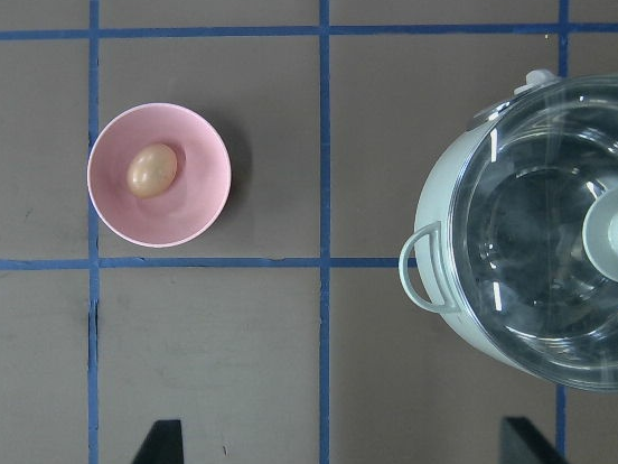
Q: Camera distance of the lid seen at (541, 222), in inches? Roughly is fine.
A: approximately 19 inches
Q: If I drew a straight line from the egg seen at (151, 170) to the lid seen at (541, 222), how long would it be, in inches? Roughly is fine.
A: approximately 15 inches
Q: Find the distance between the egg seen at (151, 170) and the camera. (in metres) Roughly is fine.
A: approximately 0.51 metres
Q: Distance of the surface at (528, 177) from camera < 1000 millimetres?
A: yes
